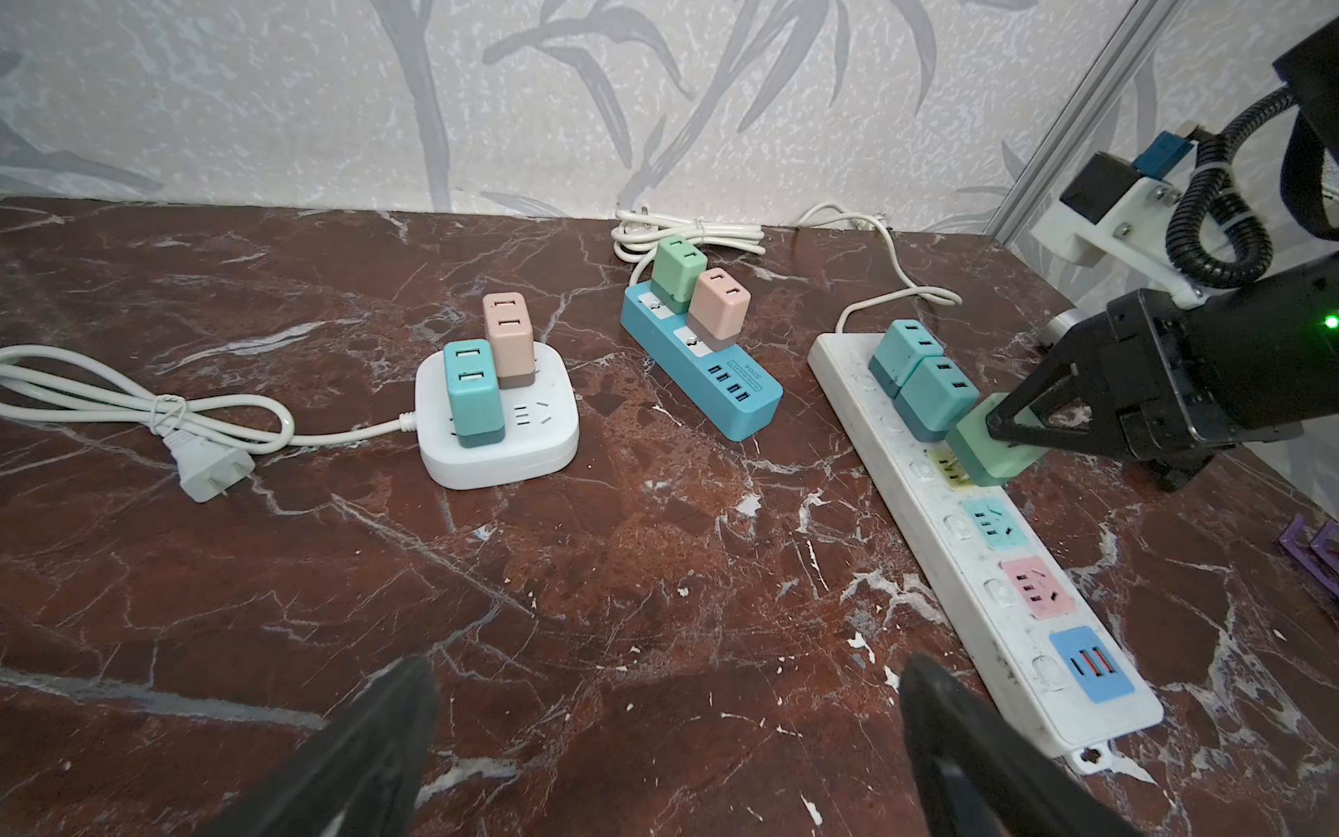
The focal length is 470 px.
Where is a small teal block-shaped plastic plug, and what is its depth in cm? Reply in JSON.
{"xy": [471, 376], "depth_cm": 25.9}
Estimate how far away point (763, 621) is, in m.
0.278
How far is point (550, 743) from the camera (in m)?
0.224
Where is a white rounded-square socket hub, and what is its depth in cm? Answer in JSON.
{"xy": [537, 448], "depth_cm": 29.3}
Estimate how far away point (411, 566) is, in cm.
26.3
